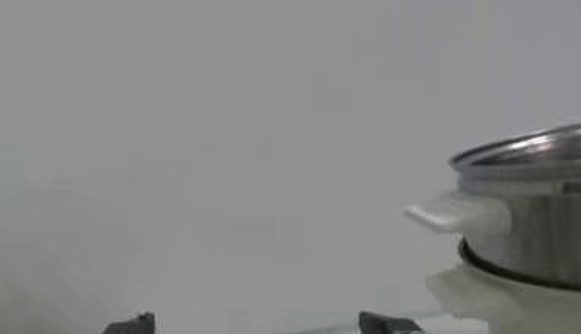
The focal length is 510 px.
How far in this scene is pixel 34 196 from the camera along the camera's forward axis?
2.179ft

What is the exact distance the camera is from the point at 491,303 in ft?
1.144

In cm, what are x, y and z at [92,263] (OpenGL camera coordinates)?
(-27.3, -13.2, -66.8)

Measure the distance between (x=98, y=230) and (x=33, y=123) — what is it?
0.558ft

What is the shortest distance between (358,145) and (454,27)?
0.599 feet

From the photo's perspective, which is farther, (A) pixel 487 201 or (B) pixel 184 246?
(B) pixel 184 246

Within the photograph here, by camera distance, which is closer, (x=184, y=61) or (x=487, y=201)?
(x=487, y=201)

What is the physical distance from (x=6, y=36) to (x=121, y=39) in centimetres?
16.0

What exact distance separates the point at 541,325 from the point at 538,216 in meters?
0.070

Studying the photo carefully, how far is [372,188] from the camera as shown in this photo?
669mm

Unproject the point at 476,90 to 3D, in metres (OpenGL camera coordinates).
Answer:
(0.226, 0.092, -0.666)

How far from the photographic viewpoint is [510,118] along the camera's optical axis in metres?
0.669

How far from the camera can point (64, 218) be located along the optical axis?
0.666 meters

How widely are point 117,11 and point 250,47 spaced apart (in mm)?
181

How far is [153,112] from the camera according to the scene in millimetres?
661

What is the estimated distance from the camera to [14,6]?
655 mm

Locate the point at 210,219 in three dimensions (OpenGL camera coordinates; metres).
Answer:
(-0.107, -0.070, -0.668)

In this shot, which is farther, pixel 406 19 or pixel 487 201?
pixel 406 19

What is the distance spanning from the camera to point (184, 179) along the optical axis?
26.19 inches

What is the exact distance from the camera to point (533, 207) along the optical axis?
0.318 meters

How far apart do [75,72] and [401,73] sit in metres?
0.422
